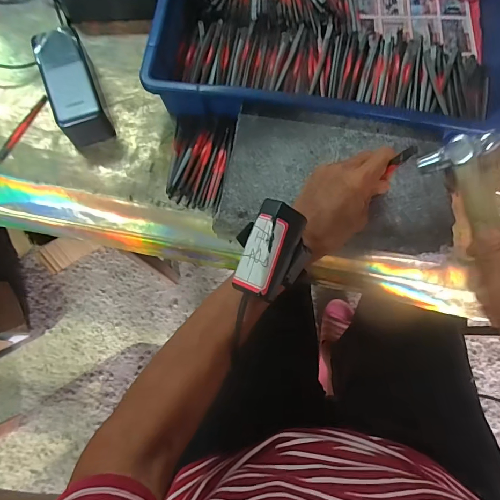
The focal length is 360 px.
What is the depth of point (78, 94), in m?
0.408
